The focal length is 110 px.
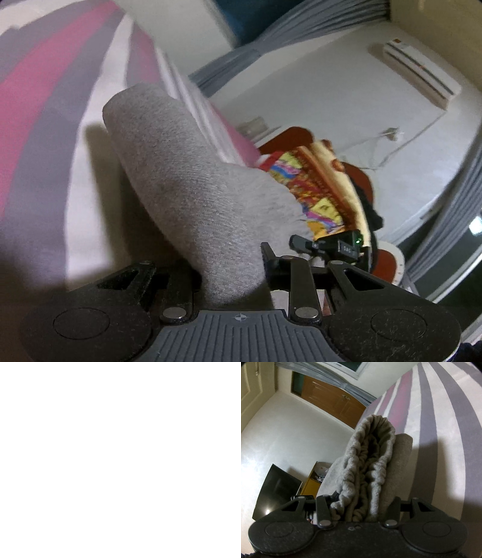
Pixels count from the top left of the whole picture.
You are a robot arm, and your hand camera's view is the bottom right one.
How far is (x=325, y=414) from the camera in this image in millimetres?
2418

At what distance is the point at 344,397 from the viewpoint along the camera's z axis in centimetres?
182.4

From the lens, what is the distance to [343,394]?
5.807ft

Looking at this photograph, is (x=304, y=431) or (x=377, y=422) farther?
(x=304, y=431)

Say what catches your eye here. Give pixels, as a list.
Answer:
- bunched elastic waistband (373, 452)

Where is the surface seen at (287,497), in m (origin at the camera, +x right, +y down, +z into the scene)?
(-1.186, 0.526, 1.507)

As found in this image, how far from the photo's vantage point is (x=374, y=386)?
1438 mm

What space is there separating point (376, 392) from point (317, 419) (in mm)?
1494

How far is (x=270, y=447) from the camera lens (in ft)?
5.81

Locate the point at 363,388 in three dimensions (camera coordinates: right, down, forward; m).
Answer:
(0.063, -1.276, 1.532)

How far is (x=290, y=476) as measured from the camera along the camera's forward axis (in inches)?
64.21

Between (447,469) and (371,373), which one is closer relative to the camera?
(447,469)

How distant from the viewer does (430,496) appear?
0.14 metres

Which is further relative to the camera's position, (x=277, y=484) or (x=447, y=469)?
(x=277, y=484)

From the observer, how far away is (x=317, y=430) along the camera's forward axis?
2.30 m

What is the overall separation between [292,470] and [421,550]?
91.88 inches

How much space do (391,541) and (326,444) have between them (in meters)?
2.47

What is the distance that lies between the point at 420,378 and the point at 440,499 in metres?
0.55
